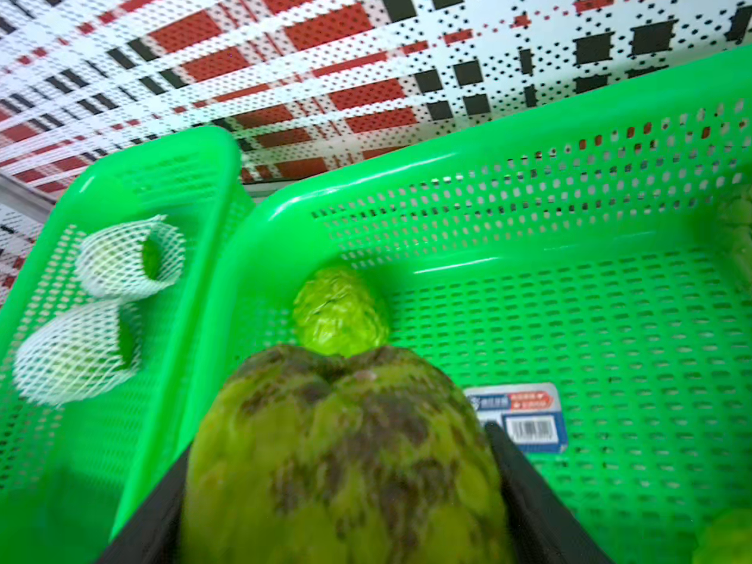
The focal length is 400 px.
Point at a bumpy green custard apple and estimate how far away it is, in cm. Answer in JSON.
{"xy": [342, 483], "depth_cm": 6.3}
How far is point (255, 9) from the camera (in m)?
0.291
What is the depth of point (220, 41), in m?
0.324
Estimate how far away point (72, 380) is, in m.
0.361
